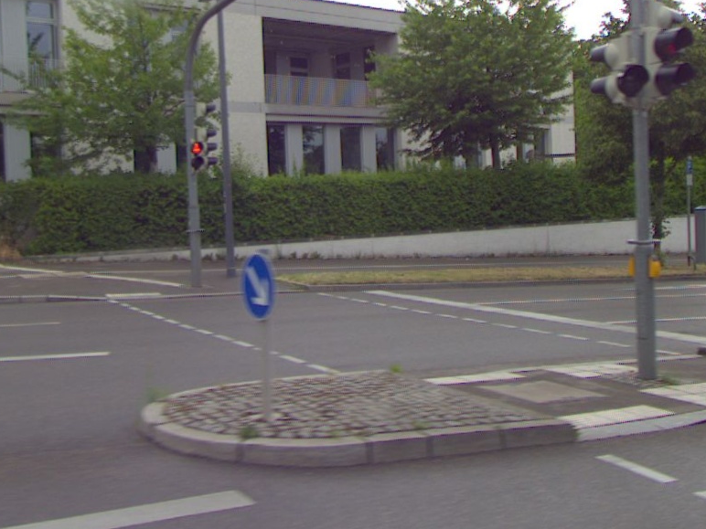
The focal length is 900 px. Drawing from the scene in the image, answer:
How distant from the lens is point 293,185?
25666 millimetres

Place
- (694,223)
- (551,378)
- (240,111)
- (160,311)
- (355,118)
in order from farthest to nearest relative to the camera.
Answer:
(355,118)
(240,111)
(694,223)
(160,311)
(551,378)

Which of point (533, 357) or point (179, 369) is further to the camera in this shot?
point (533, 357)

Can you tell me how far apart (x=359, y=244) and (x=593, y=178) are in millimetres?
9457

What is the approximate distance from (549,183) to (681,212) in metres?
6.01

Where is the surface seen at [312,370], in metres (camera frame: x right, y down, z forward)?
(-0.33, 0.80, 7.11)

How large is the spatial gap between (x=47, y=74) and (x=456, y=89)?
43.7 feet

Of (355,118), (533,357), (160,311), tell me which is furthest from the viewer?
(355,118)

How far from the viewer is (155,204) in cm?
2378

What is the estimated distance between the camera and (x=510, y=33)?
27526 millimetres

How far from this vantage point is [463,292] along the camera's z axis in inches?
641

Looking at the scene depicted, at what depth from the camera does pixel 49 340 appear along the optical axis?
9.67 metres

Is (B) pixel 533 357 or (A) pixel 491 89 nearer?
(B) pixel 533 357

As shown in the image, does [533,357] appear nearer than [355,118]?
Yes

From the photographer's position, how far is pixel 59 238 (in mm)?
22467

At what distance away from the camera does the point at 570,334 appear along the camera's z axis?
10.8 metres

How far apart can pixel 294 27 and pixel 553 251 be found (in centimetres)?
1583

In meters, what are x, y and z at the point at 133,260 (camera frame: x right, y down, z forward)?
(-5.06, -0.09, 20.43)

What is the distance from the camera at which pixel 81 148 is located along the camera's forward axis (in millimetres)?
23788

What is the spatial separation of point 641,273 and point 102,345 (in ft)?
17.7

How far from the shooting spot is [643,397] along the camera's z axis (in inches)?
271

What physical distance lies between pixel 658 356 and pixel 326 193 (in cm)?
1813

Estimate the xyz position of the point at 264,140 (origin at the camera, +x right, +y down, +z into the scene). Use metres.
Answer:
(-3.95, -5.31, 39.43)
